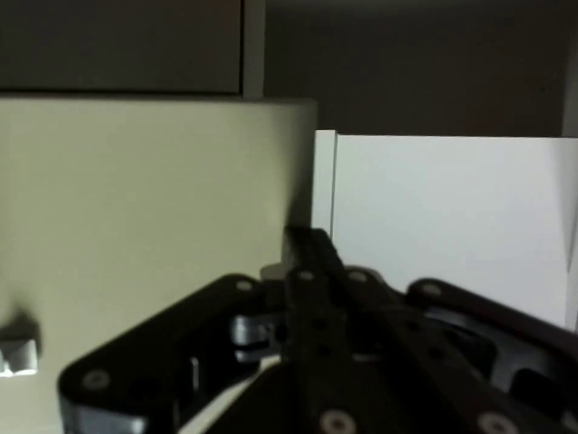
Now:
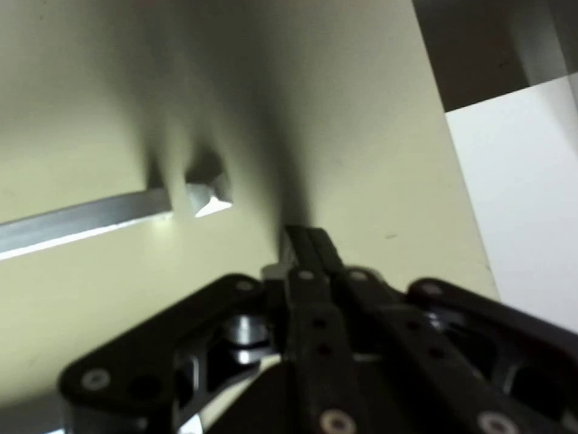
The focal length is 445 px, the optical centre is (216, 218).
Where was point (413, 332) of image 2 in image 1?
on the gripper
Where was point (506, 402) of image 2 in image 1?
on the gripper
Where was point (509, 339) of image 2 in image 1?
on the gripper
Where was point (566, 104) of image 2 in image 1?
[572, 167]
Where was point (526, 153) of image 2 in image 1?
[512, 203]
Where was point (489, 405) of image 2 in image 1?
on the gripper
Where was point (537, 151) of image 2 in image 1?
[524, 204]
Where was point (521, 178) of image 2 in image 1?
[497, 225]
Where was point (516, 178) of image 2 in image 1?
[492, 223]
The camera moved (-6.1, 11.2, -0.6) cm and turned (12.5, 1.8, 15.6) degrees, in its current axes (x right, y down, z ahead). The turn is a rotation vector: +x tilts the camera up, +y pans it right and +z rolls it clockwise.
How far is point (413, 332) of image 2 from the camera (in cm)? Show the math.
In image 1: it moves with the camera, so can't triangulate
Depth ≈ 9.4 cm
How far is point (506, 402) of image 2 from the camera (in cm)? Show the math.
In image 1: it moves with the camera, so can't triangulate
Depth ≈ 7.3 cm
